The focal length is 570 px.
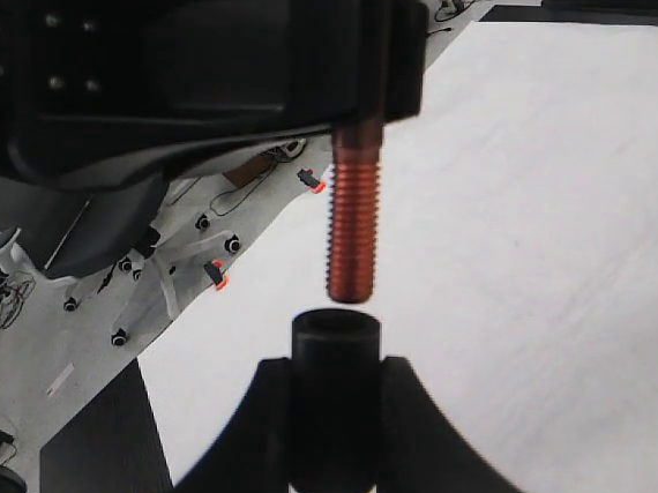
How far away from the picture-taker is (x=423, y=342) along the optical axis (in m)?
0.442

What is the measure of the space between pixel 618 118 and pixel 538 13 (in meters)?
0.234

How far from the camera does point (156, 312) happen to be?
2.179 metres

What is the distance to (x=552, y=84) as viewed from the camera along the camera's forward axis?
54.0cm

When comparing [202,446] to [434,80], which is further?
[434,80]

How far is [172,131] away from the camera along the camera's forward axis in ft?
0.306

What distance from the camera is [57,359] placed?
2450 millimetres

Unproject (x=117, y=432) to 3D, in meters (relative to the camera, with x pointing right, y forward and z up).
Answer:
(-0.222, 0.612, -0.195)

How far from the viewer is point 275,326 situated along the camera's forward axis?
56.2cm

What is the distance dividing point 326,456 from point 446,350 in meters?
0.334

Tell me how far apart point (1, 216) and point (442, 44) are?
5.537 feet

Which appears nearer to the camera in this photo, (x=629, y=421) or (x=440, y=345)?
(x=629, y=421)

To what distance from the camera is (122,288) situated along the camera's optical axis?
2.498 metres

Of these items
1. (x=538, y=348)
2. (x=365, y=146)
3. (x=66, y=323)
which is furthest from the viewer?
(x=66, y=323)

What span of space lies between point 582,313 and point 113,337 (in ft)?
6.831

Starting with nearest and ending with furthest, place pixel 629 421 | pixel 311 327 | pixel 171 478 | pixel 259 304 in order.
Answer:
pixel 311 327 < pixel 629 421 < pixel 171 478 < pixel 259 304

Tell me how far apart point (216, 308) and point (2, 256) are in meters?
1.546

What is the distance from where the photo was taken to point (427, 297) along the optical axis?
0.467 meters

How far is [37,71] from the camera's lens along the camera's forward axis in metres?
0.092

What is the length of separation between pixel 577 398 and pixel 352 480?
285 millimetres

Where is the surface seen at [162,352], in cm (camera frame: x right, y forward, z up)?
(-18.9, 65.4, -12.0)

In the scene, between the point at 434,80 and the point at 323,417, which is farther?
the point at 434,80

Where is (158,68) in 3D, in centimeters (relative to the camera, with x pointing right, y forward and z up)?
(-2.7, 8.9, 2.8)
